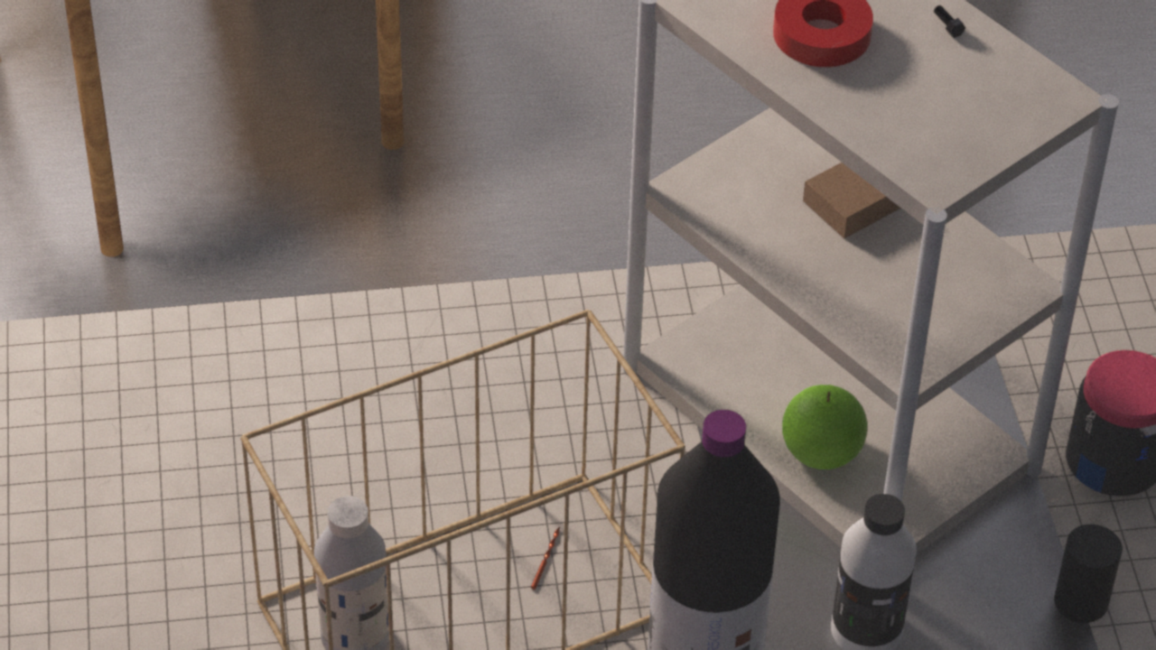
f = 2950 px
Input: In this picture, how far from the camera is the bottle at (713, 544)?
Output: 6.8 feet.
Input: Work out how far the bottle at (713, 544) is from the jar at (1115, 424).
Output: 1.4 feet.
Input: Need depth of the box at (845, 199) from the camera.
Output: 7.5 feet.
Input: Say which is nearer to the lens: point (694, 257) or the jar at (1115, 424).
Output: The jar at (1115, 424).
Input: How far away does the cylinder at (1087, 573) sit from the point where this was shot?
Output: 7.5 feet.
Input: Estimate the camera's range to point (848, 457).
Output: 7.8 feet.
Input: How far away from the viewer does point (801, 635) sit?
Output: 7.6 feet.
